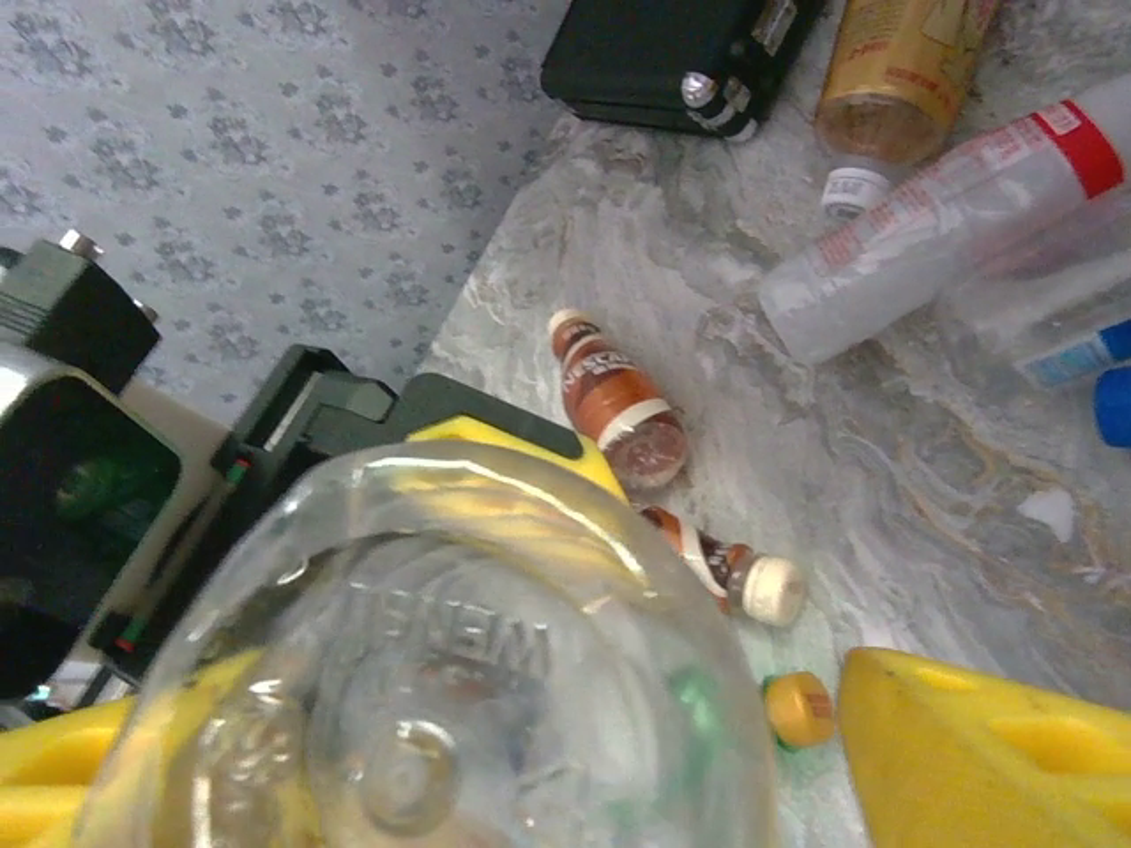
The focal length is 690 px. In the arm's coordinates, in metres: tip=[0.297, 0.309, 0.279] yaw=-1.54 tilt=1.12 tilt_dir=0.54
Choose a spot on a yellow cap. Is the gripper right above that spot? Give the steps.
Yellow cap: at (799, 705)
Going straight down, the gripper lands at: (1071, 727)
Gap right in the image ≈ -0.086 m
Gap up in the image ≈ 0.013 m
Image right, in the arm's axes = (cos(yaw), sin(yaw)) = (cos(-1.54), sin(-1.54)) = (0.031, -1.000)
Image up, in the arm's axes = (-sin(yaw), cos(yaw)) = (1.000, 0.031)
Move = gap right × image right + gap up × image up = -0.086 × (0.031, -1.000) + 0.013 × (1.000, 0.031) = (0.010, 0.086) m
New position = tip + move = (0.297, 0.309) + (0.010, 0.086) = (0.307, 0.395) m
Distance to move = √(0.010² + 0.086²) = 0.087 m
Lined up (within 0.02 m)? 0.087 ≥ 0.02, so no
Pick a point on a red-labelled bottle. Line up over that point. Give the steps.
Red-labelled bottle: at (610, 398)
Going straight down, the gripper lands at: (1071, 727)
Gap right in the image ≈ -0.162 m
Gap up in the image ≈ 0.183 m
Image right, in the arm's axes = (cos(yaw), sin(yaw)) = (cos(-1.54), sin(-1.54)) = (0.031, -1.000)
Image up, in the arm's axes = (-sin(yaw), cos(yaw)) = (1.000, 0.031)
Move = gap right × image right + gap up × image up = -0.162 × (0.031, -1.000) + 0.183 × (1.000, 0.031) = (0.178, 0.168) m
New position = tip + move = (0.297, 0.309) + (0.178, 0.168) = (0.475, 0.477) m
Distance to move = √(0.178² + 0.168²) = 0.245 m
Already lined up (within 0.02 m)? 0.245 ≥ 0.02, so no
